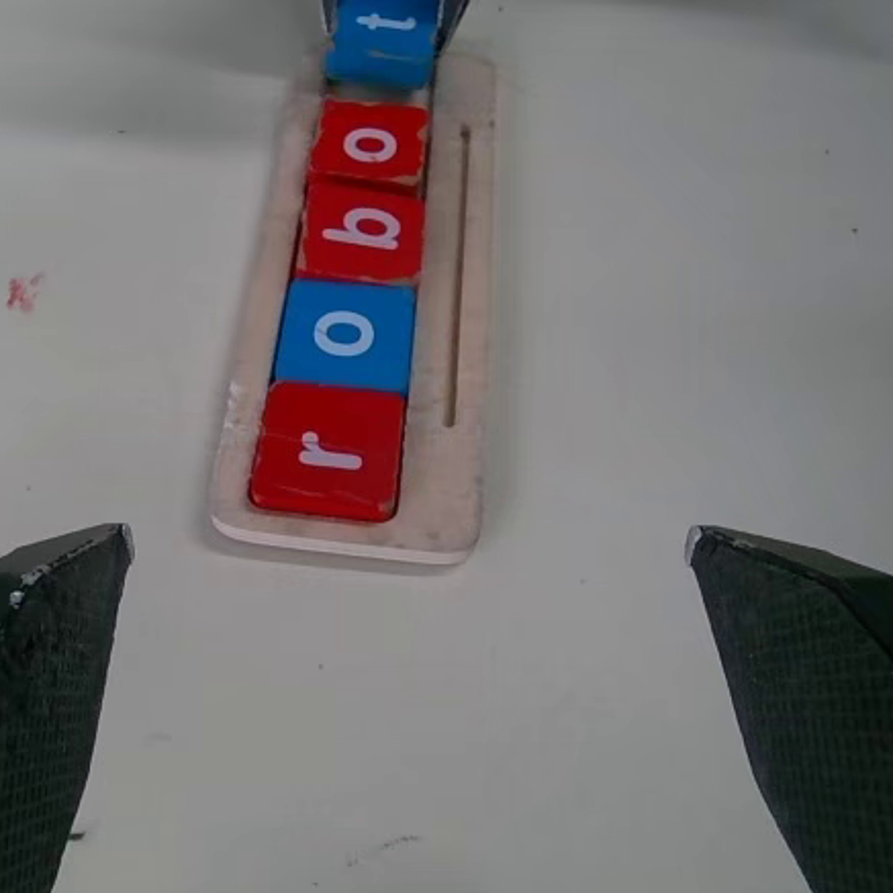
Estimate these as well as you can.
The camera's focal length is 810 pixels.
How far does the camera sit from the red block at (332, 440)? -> roughly 0.179 m
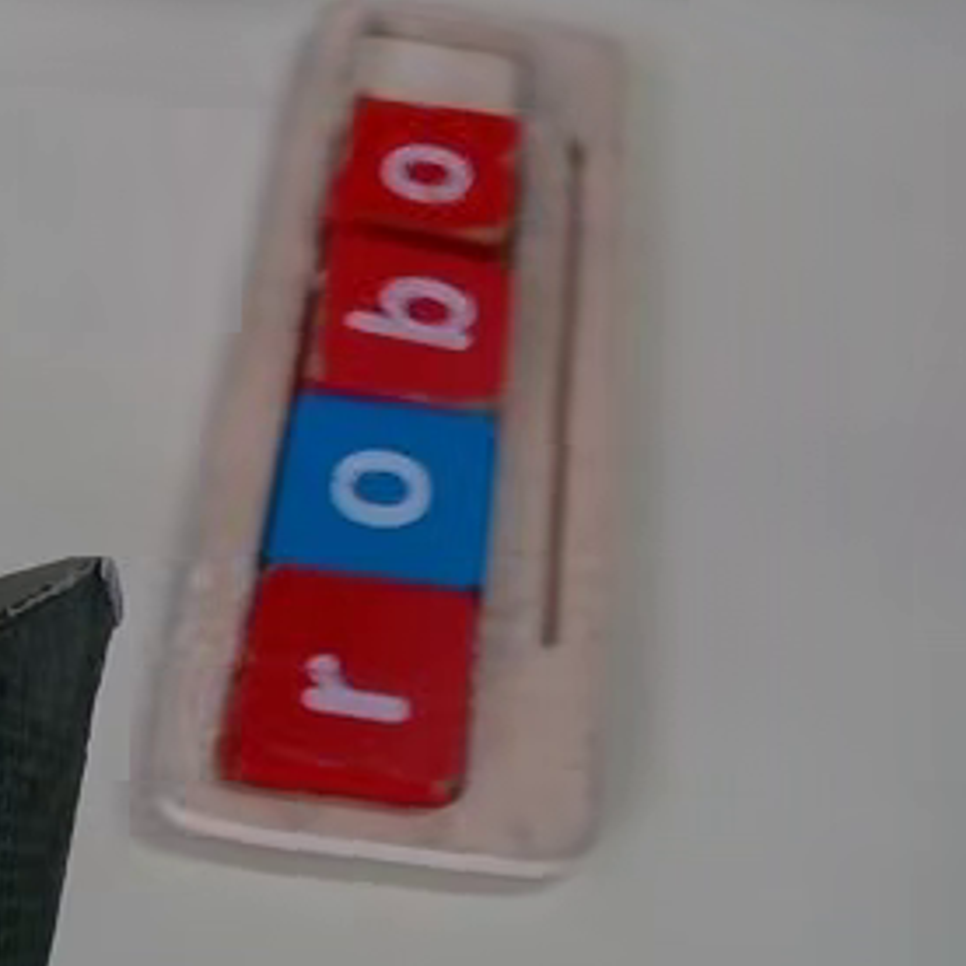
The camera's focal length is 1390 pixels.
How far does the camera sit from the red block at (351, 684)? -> roughly 0.187 m
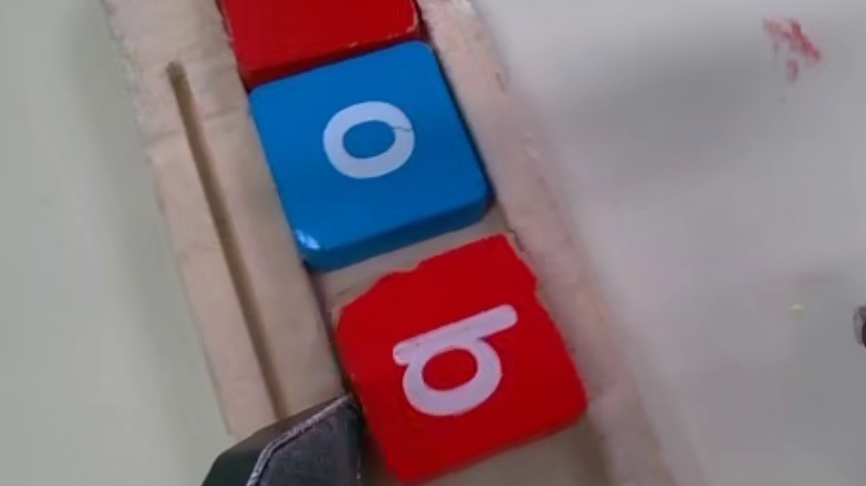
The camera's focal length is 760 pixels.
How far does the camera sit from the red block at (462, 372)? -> roughly 0.108 m
